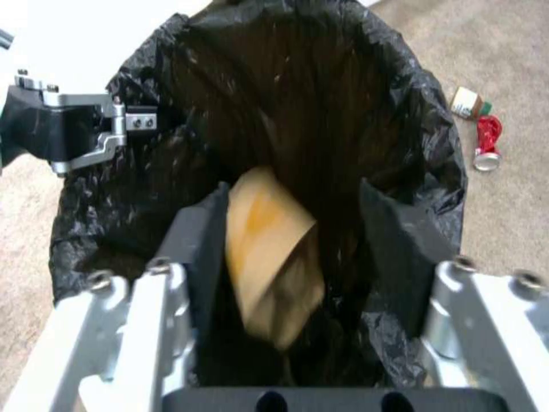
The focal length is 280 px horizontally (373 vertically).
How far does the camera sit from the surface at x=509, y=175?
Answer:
around 66.8 cm
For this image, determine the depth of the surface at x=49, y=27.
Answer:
around 59.2 cm
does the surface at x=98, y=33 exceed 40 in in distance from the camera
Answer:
nope
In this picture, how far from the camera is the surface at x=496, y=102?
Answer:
around 79.1 cm
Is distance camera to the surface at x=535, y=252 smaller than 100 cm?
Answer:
yep
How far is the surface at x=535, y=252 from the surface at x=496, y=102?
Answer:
around 37.8 cm
